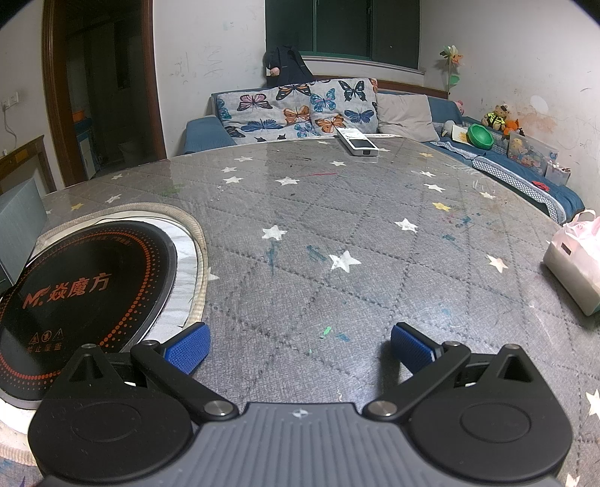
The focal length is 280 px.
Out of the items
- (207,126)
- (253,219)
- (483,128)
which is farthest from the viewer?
(483,128)

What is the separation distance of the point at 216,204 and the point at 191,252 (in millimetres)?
81

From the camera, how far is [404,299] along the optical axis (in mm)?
175

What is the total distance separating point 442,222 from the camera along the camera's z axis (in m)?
0.26

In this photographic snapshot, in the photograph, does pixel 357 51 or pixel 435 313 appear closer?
pixel 435 313

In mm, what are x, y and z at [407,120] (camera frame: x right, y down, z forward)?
(902, -1160, 2000)

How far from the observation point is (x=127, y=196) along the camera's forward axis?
0.33 m

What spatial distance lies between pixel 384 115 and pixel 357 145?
187.4 cm

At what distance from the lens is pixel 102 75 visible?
2266 mm

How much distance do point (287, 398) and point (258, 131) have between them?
175.5 cm

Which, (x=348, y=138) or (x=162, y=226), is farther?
(x=348, y=138)

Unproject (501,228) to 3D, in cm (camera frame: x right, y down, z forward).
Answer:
(22.5, -3.4, 25.0)

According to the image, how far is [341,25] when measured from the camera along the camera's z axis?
222.1 cm

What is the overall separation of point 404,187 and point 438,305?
0.660 ft

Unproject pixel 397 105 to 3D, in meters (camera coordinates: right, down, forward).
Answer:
(0.812, -1.278, 1.949)

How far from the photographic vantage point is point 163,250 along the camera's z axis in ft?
0.76

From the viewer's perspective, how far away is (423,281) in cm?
18.7

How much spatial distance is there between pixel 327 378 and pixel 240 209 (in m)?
0.20

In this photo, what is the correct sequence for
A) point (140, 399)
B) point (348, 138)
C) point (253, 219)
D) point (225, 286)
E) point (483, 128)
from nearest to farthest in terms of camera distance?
1. point (140, 399)
2. point (225, 286)
3. point (253, 219)
4. point (348, 138)
5. point (483, 128)

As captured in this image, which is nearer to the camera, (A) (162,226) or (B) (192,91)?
(A) (162,226)

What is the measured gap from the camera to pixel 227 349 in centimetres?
14.7

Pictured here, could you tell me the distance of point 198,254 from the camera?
0.22 meters

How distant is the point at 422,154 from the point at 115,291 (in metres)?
0.52
